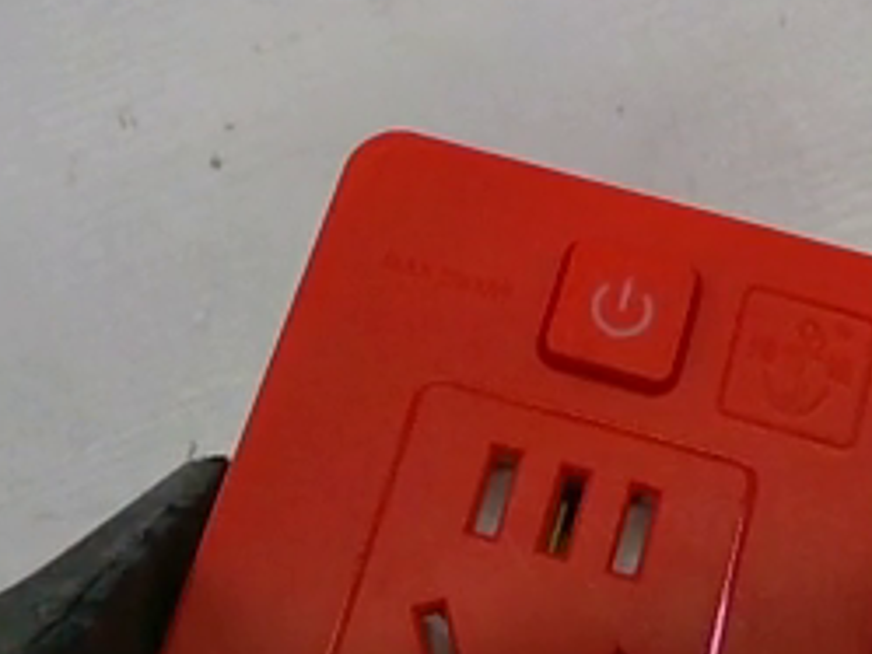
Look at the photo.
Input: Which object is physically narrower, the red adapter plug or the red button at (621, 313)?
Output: The red button
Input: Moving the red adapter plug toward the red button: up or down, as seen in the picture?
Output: Up
